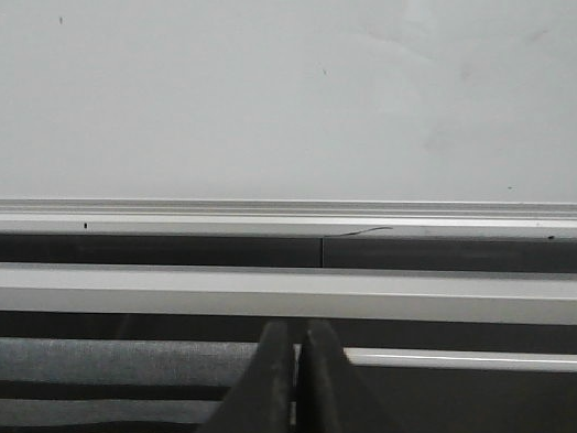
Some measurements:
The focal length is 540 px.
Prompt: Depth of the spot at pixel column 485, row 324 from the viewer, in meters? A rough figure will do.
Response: 0.30 meters.

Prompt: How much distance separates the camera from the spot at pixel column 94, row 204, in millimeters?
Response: 266 millimeters.

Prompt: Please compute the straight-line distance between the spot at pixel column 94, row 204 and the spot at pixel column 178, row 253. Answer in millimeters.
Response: 50 millimeters.

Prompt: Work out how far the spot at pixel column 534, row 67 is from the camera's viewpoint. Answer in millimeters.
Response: 211 millimeters.

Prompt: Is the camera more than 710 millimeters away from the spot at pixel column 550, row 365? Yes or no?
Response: No.

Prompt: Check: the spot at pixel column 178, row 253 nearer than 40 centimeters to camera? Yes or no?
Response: Yes.

